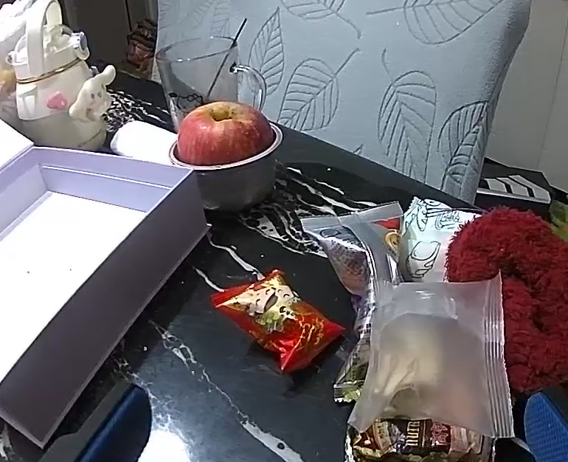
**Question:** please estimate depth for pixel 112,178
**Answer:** Pixel 112,178 sits about 15.6 inches away.

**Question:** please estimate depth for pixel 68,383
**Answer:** Pixel 68,383 sits about 9.8 inches away.

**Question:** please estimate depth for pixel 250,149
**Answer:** Pixel 250,149 sits about 13.9 inches away.

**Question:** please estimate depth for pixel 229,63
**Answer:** Pixel 229,63 sits about 17.4 inches away.

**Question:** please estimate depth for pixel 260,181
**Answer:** Pixel 260,181 sits about 14.8 inches away.

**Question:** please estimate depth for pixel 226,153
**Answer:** Pixel 226,153 sits about 13.7 inches away.

